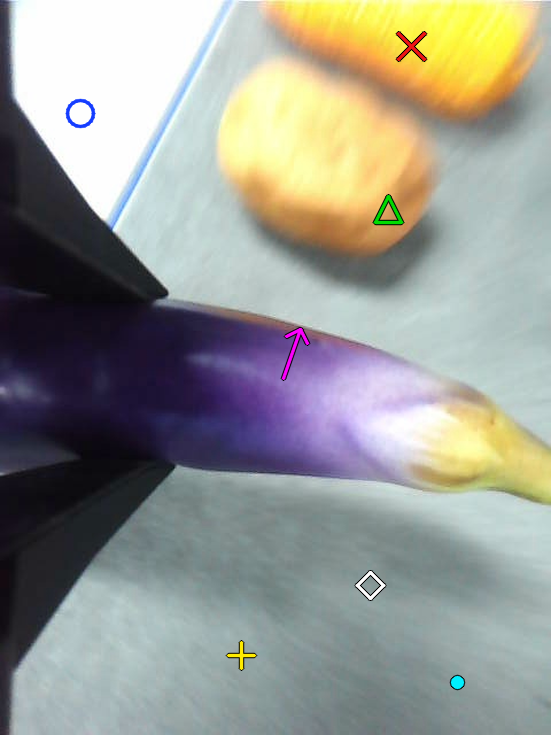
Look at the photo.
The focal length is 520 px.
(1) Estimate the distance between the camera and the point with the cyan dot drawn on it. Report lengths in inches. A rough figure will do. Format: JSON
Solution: {"result_in": 8}
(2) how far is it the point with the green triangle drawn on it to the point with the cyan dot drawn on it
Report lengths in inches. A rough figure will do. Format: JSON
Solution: {"result_in": 8}
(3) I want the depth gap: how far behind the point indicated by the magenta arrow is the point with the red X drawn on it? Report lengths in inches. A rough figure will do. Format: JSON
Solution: {"result_in": 5}
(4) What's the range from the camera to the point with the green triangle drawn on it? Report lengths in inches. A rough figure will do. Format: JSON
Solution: {"result_in": 8}
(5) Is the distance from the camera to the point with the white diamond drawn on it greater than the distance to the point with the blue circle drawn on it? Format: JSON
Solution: {"result": false}
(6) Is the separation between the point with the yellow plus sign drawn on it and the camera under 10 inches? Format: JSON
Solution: {"result": true}
